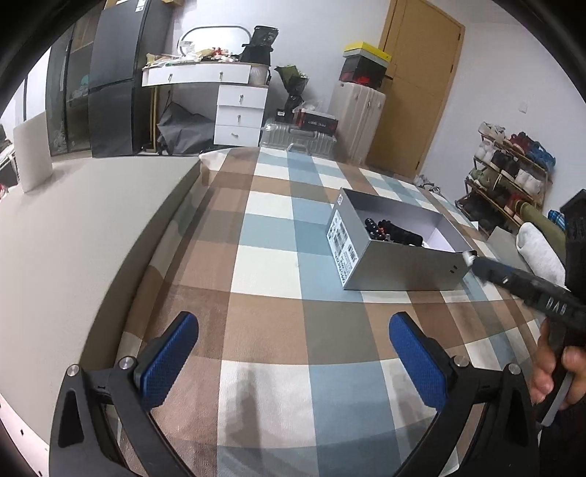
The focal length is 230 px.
> Which lies at the greater depth: pixel (418,386) or pixel (217,308)?
A) pixel (418,386) B) pixel (217,308)
B)
> I want to know how far pixel (386,149) is from pixel (208,97).
A) 1804 millimeters B) 3741 millimeters C) 870 millimeters
A)
> How far off is pixel (217,308) from pixel (418,386)?
A) 271 millimeters B) 157 millimeters
B)
> Measure the straight-line distance from pixel (334,325) to pixel (271,245).
A) 113 millimeters B) 192 millimeters C) 66 millimeters
A)
